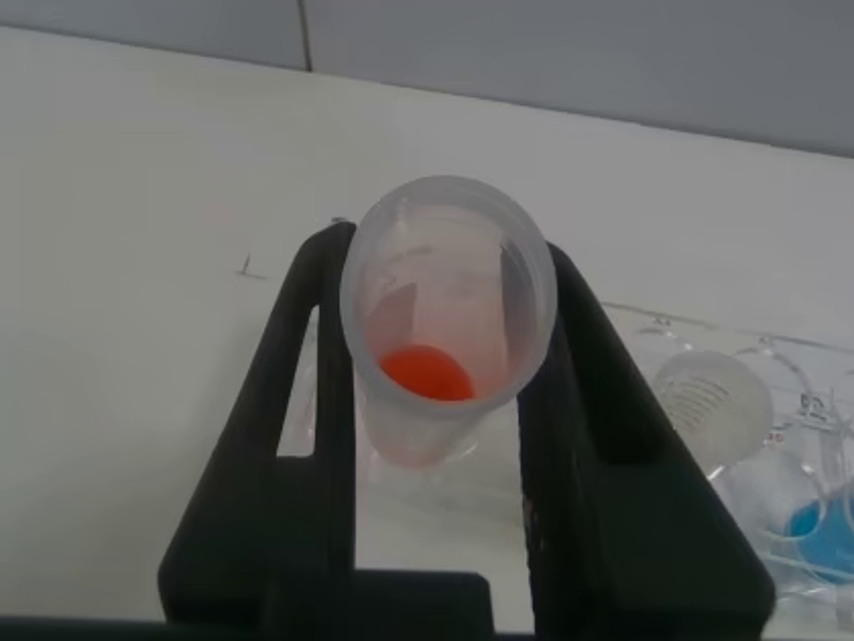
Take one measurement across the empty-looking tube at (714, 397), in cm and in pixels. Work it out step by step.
True span ≈ 3.2 cm
Endpoints: (688, 352), (749, 455)
Apparent span = √((749 - 688)² + (455 - 352)²) = 120 px
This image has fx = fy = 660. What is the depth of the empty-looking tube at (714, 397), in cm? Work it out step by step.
Depth = focal length × true span / apparent span = 660 × 3.2 / 120 = 17.6 cm
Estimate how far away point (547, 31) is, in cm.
36.1
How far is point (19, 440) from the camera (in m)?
0.307
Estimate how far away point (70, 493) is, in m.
0.294
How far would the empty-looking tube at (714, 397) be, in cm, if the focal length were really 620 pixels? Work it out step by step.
Depth = focal length × true span / apparent span = 620 × 3.2 / 120 = 16.5 cm
